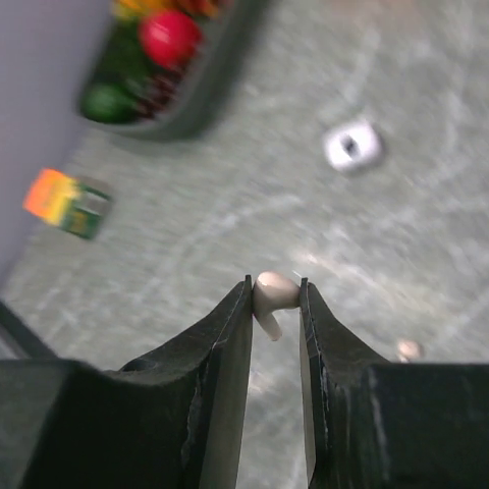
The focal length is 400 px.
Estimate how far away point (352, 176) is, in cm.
41.7
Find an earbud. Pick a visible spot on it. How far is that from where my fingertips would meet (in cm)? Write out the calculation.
Where the fingertips would meet: pixel (276, 292), depth ≈ 14.9 cm
Earbud: pixel (275, 292), depth ≈ 14.6 cm
Forward = object depth - fingertip depth = 14.6 - 14.9 = -0.3 cm
Right of the fingertips ≈ 0.0 cm
Down from the fingertips ≈ 0.0 cm
Straight-line distance = √(forward² + right² + down²) = √((-0.3)² + 0.0² + 0.0²) = 0.3 cm
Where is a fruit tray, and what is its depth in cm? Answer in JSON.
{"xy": [148, 101], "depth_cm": 54.6}
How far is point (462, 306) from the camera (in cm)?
33.0
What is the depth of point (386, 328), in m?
0.352
